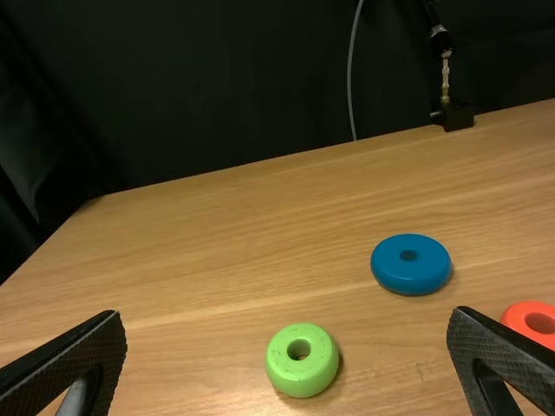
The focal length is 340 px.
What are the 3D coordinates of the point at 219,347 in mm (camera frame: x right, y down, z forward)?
(-50, 116, 278)

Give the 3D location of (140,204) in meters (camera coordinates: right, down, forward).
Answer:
(-0.235, -0.004, 0.568)

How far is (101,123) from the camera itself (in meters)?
0.673

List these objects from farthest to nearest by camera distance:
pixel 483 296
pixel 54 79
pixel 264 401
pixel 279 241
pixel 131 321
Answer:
pixel 54 79 → pixel 279 241 → pixel 131 321 → pixel 483 296 → pixel 264 401

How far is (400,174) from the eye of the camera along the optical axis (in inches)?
18.14

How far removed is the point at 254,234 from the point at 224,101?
0.354m

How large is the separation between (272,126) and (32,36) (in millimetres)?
453

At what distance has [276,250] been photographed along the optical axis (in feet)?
1.231

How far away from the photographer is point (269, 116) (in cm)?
67.9

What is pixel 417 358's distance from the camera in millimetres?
233

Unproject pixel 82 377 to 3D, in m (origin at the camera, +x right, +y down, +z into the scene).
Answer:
(-0.039, 0.034, 0.066)

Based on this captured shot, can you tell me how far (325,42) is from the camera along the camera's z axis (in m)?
0.612

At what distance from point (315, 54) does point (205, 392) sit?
1.880 feet

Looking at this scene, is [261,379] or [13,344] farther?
[13,344]

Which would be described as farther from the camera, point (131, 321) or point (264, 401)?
point (131, 321)

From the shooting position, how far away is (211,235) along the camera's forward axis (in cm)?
43.2

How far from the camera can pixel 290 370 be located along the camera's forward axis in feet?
0.733

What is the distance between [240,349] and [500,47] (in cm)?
69.6

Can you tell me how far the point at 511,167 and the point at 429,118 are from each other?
292 millimetres

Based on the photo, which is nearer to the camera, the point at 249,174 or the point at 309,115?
the point at 249,174

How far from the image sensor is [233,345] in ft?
0.906

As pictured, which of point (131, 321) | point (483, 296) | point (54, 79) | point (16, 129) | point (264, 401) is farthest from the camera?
point (54, 79)

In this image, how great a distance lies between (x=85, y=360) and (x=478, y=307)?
0.273 meters
